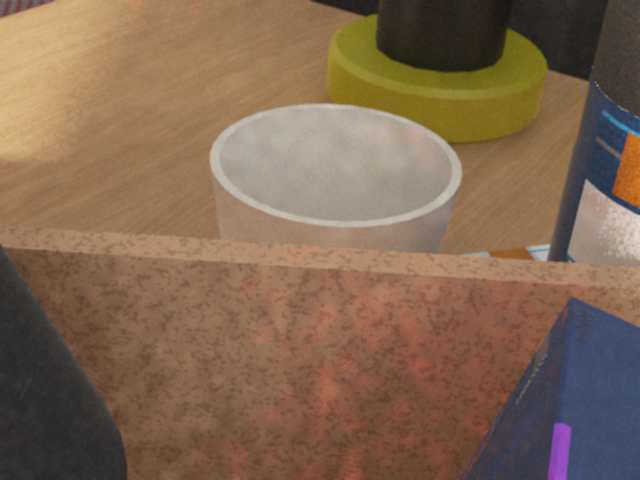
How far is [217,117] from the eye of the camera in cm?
54.9

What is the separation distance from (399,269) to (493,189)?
0.945ft

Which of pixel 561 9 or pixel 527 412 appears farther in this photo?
pixel 561 9

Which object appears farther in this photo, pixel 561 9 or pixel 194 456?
pixel 561 9

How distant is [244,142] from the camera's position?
1.019 ft

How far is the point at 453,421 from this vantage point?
0.244 metres

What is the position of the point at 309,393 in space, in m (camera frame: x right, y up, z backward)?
(-0.003, -0.041, -0.240)

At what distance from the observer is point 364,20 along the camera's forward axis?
60.2 centimetres

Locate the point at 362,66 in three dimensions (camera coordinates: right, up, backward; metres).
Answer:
(0.025, 0.103, -0.537)

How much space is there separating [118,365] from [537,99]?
0.385 metres

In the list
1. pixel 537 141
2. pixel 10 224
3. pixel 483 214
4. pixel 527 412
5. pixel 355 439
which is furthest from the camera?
pixel 537 141

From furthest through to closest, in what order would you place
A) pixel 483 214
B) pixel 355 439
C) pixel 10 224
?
pixel 483 214 → pixel 10 224 → pixel 355 439

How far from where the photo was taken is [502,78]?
53.4 centimetres

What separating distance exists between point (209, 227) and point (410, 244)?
0.638ft

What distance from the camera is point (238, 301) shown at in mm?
224

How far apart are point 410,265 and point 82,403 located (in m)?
0.091

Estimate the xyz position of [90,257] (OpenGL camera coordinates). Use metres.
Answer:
(-0.055, -0.004, -0.218)

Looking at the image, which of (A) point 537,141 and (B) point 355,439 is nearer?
(B) point 355,439

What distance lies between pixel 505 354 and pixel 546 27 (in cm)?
51.6

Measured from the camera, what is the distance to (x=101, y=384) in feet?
0.791

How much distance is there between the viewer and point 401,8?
1.734ft

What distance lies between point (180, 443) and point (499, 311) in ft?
0.315

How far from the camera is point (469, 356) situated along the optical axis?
0.232 meters
